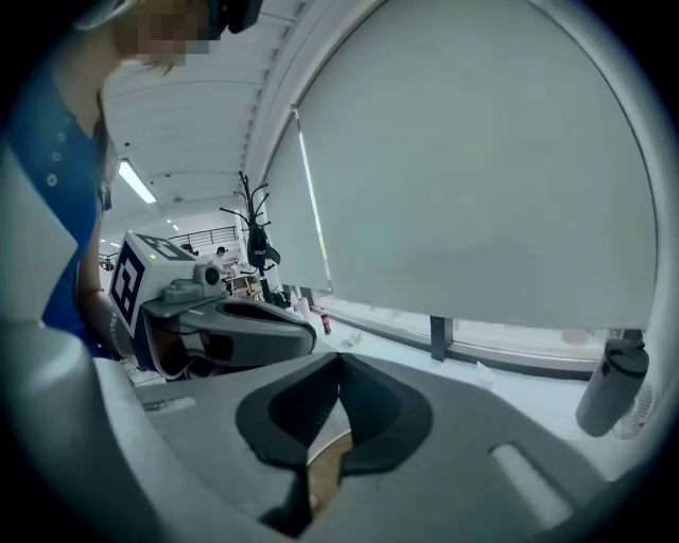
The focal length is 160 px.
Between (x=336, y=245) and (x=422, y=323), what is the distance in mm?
850

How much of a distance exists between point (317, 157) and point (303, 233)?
74.2cm

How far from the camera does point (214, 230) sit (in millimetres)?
7070

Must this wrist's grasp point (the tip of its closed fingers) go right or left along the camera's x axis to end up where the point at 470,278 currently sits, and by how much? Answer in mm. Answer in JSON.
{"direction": "right", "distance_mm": 528}

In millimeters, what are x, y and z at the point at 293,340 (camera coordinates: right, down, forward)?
(-39, 56, 122)

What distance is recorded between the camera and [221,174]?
2.35 metres

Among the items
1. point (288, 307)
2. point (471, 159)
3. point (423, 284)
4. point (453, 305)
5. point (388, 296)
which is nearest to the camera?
point (471, 159)

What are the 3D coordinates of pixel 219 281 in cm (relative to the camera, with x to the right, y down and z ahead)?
(-14.5, 1.1, 16.4)

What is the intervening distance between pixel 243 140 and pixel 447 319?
10.531 ft

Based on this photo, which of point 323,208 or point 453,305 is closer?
point 453,305

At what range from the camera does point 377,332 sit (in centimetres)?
118.9

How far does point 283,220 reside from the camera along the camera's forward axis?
200.2 cm

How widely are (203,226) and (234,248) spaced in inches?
81.93

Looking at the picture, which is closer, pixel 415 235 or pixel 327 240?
pixel 415 235

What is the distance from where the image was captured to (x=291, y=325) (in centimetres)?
13.5

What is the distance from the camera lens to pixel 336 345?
3.918 ft

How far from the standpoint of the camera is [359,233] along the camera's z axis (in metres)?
0.99

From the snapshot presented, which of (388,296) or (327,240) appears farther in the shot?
(327,240)

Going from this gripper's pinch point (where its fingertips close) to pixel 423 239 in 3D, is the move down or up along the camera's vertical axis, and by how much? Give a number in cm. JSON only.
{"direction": "up", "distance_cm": 20.2}

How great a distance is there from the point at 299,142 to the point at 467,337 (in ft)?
6.85

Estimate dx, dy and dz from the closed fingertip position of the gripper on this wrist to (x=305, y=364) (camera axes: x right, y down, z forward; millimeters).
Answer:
(-15, 4, -17)

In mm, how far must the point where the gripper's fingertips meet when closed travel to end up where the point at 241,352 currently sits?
77

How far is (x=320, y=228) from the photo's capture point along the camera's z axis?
52.41 inches

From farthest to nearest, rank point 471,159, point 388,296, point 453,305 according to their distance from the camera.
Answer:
point 388,296 > point 453,305 > point 471,159

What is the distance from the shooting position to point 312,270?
162.6 cm

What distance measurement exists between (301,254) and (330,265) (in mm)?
560

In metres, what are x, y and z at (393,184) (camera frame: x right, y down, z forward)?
(0.262, -0.441, 0.720)
